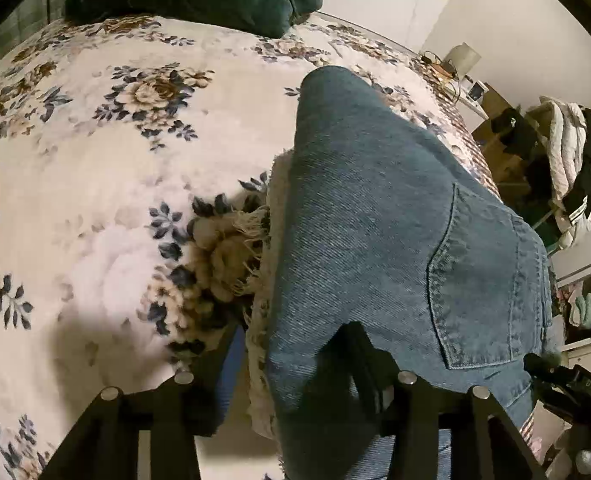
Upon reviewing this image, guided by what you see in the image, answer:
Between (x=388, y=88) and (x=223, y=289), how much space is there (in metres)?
0.671

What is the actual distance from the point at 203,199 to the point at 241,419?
0.713 feet

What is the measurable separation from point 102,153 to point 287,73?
0.369 metres

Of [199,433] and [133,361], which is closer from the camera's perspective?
[199,433]

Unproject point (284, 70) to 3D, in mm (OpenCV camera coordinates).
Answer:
(-20, -343, 444)

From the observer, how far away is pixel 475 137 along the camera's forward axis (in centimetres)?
125.2

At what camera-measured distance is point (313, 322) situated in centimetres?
10.7

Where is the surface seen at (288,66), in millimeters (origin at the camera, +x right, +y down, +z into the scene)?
(-13, -367, 459)

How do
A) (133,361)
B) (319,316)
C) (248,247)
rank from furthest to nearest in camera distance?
(248,247), (133,361), (319,316)

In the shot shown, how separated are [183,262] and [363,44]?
1.029 meters

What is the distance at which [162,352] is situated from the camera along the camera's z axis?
0.602 ft

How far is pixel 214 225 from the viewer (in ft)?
0.815

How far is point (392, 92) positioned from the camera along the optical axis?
588mm

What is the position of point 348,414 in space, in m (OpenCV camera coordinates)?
(0.023, 0.073, 0.090)

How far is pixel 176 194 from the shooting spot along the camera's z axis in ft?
0.843

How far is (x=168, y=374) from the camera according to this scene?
176mm

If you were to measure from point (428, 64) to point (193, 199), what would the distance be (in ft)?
4.841

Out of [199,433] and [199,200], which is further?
[199,200]

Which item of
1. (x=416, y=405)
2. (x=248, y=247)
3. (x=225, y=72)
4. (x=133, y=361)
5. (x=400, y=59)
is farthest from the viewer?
(x=400, y=59)

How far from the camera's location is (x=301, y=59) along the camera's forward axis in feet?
1.641

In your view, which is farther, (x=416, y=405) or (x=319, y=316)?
(x=319, y=316)

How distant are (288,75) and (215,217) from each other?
1.178 feet

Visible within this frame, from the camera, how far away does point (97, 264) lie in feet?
0.656
